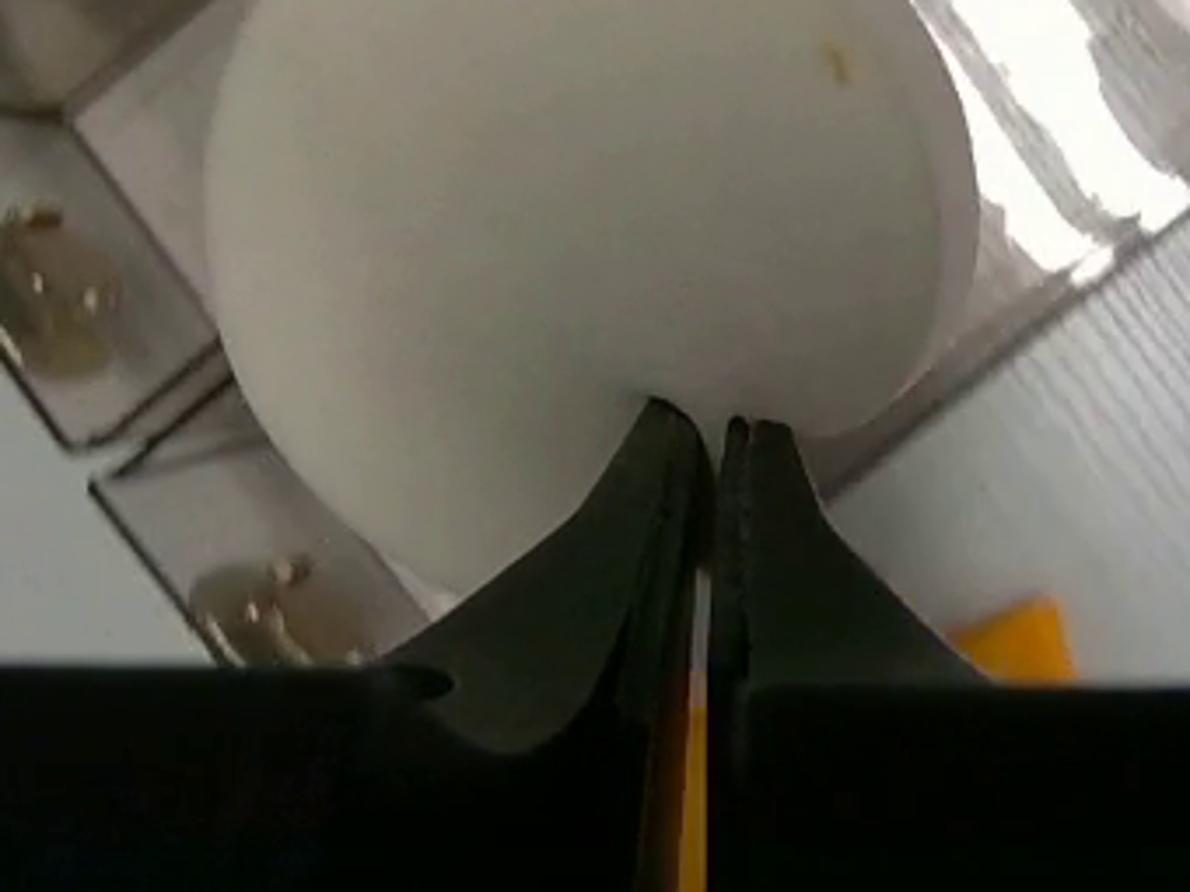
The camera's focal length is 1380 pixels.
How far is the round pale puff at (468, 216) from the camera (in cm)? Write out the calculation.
True size ~ 7.8 cm
Edges: (218, 323), (920, 24)
Apparent size = sqrt((920 - 218)**2 + (323 - 24)**2) = 763 px
Distance from the camera = focal length * true size / apparent size = 1380 * 7.8 / 763 = 14.1 cm
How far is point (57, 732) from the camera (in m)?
0.033
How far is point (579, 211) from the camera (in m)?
0.131
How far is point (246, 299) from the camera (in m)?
0.141
